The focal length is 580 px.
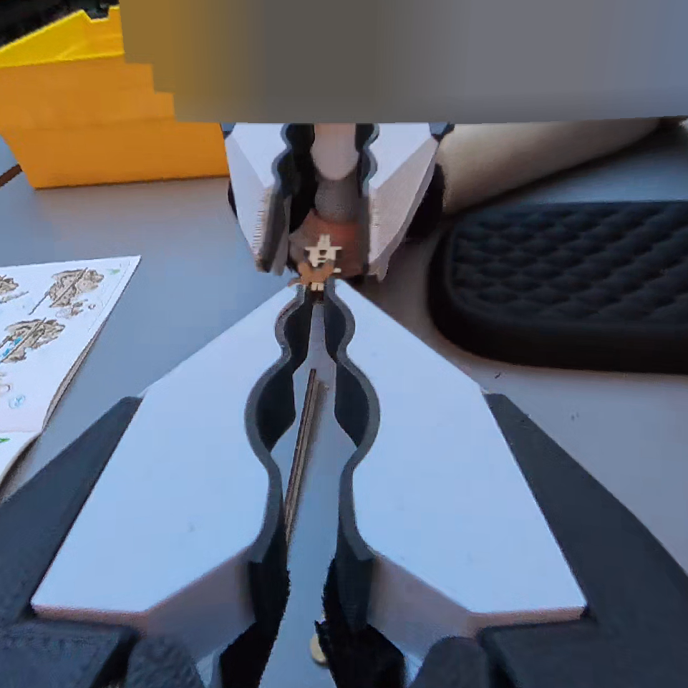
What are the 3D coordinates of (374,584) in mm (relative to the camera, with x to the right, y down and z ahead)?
(3, 29, 70)

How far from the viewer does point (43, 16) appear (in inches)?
109.86

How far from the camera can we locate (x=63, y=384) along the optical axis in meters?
0.28

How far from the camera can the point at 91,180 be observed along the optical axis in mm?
482

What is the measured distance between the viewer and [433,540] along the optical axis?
0.07 meters

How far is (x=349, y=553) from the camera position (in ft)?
0.24

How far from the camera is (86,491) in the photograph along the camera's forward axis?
0.08 m

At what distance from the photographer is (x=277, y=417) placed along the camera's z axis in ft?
0.34

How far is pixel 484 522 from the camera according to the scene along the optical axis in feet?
0.25

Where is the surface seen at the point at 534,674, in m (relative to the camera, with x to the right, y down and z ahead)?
(0.019, 0.033, 0.060)

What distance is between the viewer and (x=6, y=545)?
0.230 ft
